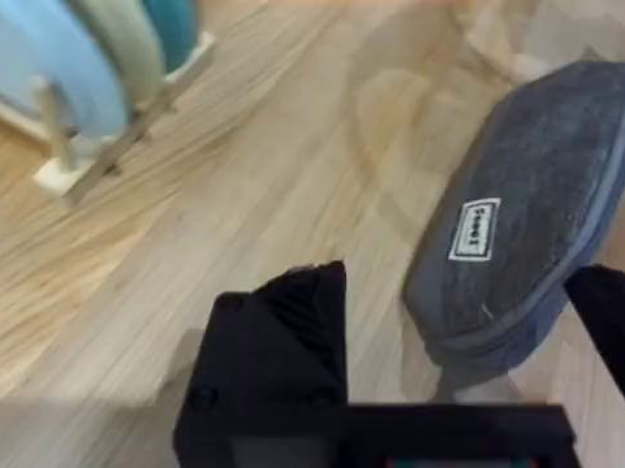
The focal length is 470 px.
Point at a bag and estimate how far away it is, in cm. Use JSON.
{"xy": [533, 222], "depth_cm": 21.8}
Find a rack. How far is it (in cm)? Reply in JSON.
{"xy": [81, 177], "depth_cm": 21.4}
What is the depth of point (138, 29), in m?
0.17
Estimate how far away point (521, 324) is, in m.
0.21
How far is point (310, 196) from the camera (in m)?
0.27
